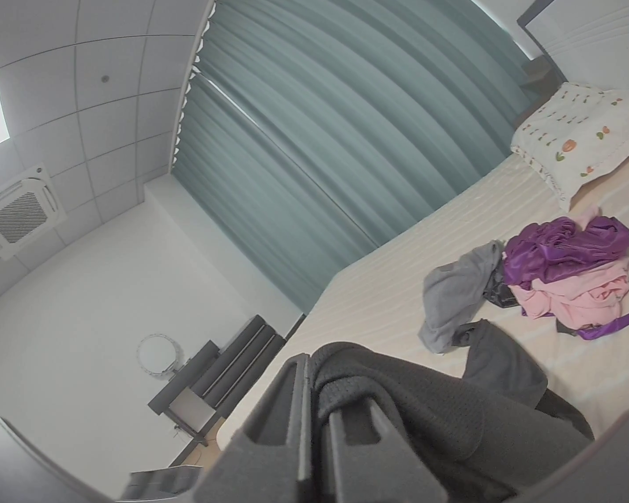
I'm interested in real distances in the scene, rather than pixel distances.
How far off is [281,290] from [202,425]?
198.4 cm

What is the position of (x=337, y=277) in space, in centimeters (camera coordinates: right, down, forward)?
(18.4, 20.8, 182.4)

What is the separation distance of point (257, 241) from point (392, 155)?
6.117 feet

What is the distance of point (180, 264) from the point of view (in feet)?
9.402

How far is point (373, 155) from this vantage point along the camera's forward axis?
152.6 centimetres

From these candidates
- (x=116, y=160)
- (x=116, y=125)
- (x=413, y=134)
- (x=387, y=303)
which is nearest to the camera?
(x=387, y=303)

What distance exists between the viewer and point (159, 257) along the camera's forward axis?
2743mm

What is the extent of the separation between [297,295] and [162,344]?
180.2 centimetres

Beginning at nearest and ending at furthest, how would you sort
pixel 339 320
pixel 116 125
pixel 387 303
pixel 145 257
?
pixel 387 303
pixel 339 320
pixel 116 125
pixel 145 257

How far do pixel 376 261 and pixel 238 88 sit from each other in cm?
186.2

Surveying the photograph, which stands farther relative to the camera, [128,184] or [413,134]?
[128,184]

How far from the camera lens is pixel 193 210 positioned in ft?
9.462

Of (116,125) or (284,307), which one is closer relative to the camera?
(116,125)

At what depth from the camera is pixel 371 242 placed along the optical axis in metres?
1.946

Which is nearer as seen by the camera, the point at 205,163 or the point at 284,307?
the point at 205,163

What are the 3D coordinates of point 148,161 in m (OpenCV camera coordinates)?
(-2.113, -1.127, 2.369)

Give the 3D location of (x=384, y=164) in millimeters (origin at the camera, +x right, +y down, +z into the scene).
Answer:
(503, -615, 1526)

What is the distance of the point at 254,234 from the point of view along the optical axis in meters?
2.714

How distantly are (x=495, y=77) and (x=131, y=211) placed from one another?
4173 mm

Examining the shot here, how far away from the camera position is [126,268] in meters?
2.447

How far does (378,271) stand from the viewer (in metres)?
1.232

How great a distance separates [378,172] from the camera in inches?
62.45

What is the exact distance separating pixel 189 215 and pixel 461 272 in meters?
3.149
